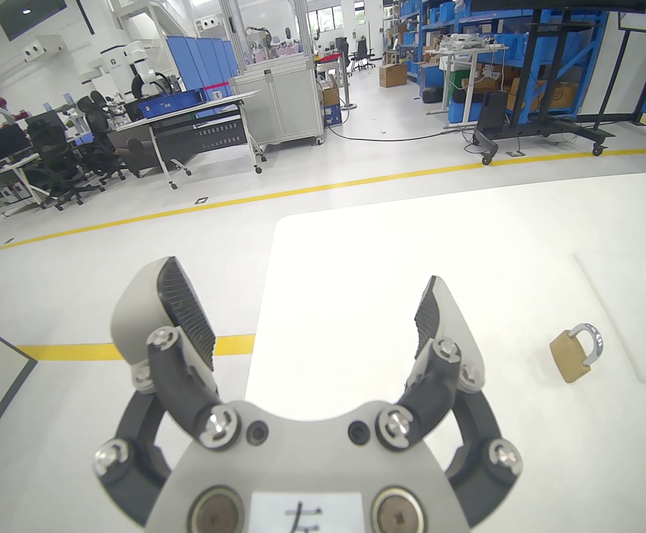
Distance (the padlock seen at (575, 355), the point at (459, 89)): 3.2 m.
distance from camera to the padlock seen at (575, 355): 0.2 m.
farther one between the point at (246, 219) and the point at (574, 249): The point at (246, 219).
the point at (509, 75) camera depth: 2.1 m.
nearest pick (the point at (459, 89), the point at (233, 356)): The point at (233, 356).
